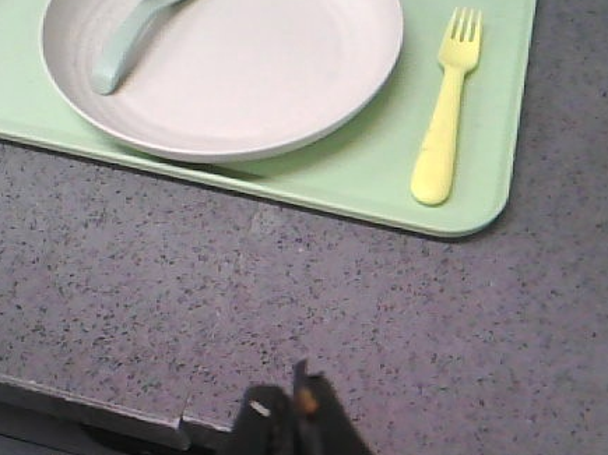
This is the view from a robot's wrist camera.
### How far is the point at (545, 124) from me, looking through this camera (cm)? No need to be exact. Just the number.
43

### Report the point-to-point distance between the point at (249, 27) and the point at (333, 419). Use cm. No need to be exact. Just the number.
41

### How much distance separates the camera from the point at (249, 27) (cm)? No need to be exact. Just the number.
47

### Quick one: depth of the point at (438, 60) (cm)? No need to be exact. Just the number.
46

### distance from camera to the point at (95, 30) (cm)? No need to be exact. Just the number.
46

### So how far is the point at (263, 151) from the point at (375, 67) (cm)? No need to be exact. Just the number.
11

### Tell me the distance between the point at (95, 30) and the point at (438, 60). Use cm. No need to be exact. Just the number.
23

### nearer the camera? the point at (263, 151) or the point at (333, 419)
point at (333, 419)

